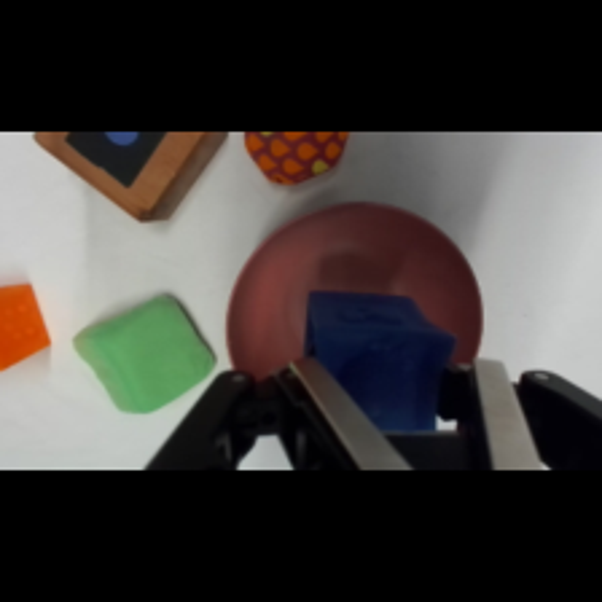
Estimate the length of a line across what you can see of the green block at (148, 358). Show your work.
Real span ~ 8.0 cm
Opposite edges: (121, 312), (173, 399)
Span in the image = sqrt((173 - 121)**2 + (399 - 312)**2) = 101 px
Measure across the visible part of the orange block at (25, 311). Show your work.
Real span ~ 6.2 cm
Opposite edges: (25, 283), (25, 358)
Span in the image = 358 - 283 = 75 px
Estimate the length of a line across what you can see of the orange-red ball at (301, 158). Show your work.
Real span ~ 6.0 cm
Opposite edges: (251, 158), (339, 158)
Span in the image = 339 - 251 = 88 px
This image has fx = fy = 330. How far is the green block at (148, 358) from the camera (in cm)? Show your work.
Distance from the camera = focal length * real span / span in the image = 330 * 8.0 / 101 = 26.1 cm
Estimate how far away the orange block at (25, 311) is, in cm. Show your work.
Distance from the camera = focal length * real span / span in the image = 330 * 6.2 / 75 = 27.3 cm
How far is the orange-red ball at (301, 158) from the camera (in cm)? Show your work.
Distance from the camera = focal length * real span / span in the image = 330 * 6.0 / 88 = 22.5 cm
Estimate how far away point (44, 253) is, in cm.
26.8
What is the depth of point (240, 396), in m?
0.101
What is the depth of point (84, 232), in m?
0.264
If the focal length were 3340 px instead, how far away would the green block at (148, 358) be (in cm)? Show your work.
Distance from the camera = focal length * real span / span in the image = 3340 * 8.0 / 101 = 264.6 cm
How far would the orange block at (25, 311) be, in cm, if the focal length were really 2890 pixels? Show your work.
Distance from the camera = focal length * real span / span in the image = 2890 * 6.2 / 75 = 238.9 cm
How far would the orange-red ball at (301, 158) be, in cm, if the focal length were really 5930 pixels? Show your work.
Distance from the camera = focal length * real span / span in the image = 5930 * 6.0 / 88 = 404.3 cm
